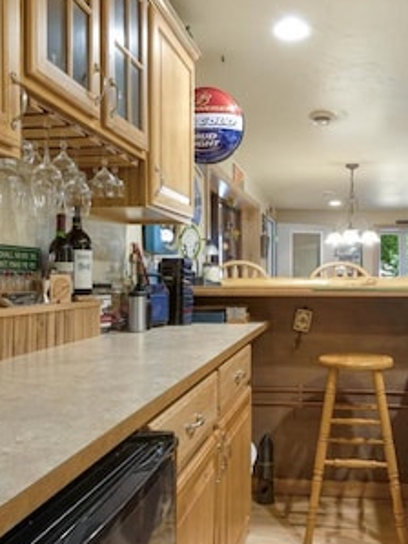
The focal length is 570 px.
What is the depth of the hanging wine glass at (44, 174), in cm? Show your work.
Endpoints: (48, 143), (32, 200)
Physical size ≈ 18.4 cm
Size in the image = √((48 - 32)² + (200 - 143)²) = 59 px
Distance = focal length · physical size / size in the image = 570 · 18.4 / 59 = 177.8 cm
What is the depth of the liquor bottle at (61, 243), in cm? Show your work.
Endpoints: (60, 213), (60, 272)
Physical size ≈ 20.2 cm
Size in the image = 272 - 213 = 59 px
Distance = focal length · physical size / size in the image = 570 · 20.2 / 59 = 195.2 cm
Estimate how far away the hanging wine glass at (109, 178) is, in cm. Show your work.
Endpoints: (96, 169), (119, 197)
Physical size ≈ 12.6 cm
Size in the image = √((119 - 96)² + (197 - 169)²) = 36 px
Distance = focal length · physical size / size in the image = 570 · 12.6 / 36 = 199.5 cm
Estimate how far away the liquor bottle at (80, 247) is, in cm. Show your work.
Endpoints: (76, 210), (84, 294)
Physical size ≈ 29.1 cm
Size in the image = √((84 - 76)² + (294 - 210)²) = 84 px
Distance = focal length · physical size / size in the image = 570 · 29.1 / 84 = 197.5 cm
